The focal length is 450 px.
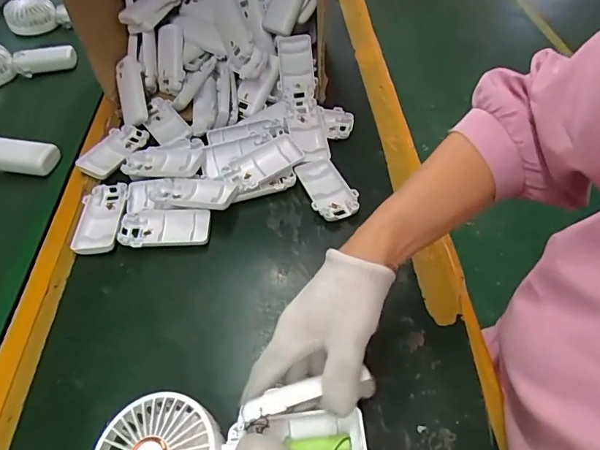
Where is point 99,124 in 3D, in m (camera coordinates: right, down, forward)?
(-0.273, -0.137, 0.610)

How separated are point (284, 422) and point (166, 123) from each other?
0.43 meters

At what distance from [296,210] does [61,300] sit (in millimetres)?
254

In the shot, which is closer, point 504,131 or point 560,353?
point 560,353

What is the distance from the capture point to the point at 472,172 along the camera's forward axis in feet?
1.18

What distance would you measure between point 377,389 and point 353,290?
0.11 m

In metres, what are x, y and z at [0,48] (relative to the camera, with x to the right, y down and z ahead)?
(-0.482, -0.284, 0.721)

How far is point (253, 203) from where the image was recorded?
20.31 inches

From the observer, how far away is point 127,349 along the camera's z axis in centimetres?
40.0

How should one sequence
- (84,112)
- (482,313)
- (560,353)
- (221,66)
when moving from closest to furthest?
1. (560,353)
2. (221,66)
3. (84,112)
4. (482,313)

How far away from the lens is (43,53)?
0.72 meters

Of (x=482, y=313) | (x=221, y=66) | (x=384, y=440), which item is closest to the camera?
(x=384, y=440)

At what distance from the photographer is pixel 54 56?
722 mm

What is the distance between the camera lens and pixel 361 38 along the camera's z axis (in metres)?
0.74

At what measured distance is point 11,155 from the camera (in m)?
0.56

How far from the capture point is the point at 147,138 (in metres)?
0.58

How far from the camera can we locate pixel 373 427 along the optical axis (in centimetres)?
35.0

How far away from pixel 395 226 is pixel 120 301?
27.7 centimetres

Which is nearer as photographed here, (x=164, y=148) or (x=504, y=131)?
(x=504, y=131)

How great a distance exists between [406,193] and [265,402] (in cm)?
18.4

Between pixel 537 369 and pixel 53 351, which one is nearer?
pixel 537 369

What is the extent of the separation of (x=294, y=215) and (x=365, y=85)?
0.936ft

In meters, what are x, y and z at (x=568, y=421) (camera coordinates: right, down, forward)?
(0.147, 0.107, 0.245)
